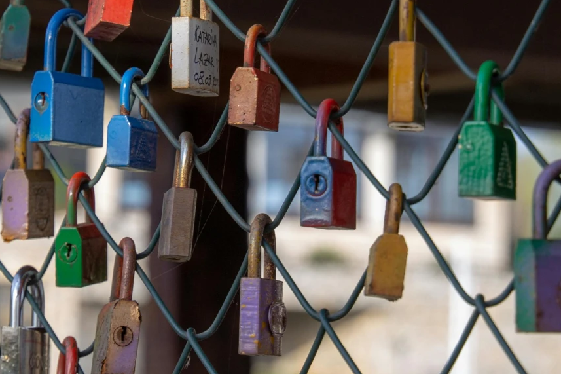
nearer of the blue padlock @ [65, 96] and the spot at [535, 270]:
the spot at [535, 270]
the spot at [86, 254] z-depth:
107.8 cm
the spot at [535, 270] to the blue padlock @ [65, 96] straight line:
28.5 cm
